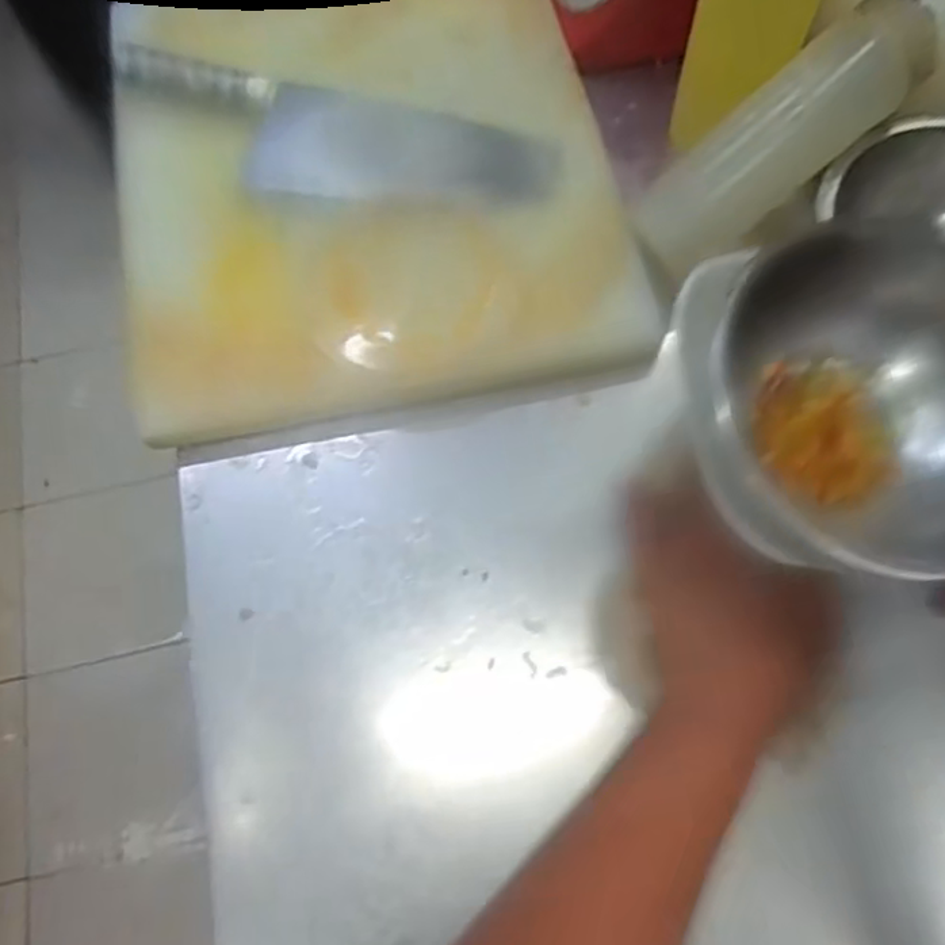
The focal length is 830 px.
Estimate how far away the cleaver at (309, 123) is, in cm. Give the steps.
Edge pixels: (116, 77), (557, 177)
Physical size ≈ 30.9 cm
Apparent size = √((557 - 116)² + (177 - 77)²) = 452 px
Depth = focal length × physical size / apparent size = 830 × 30.9 / 452 = 56.7 cm
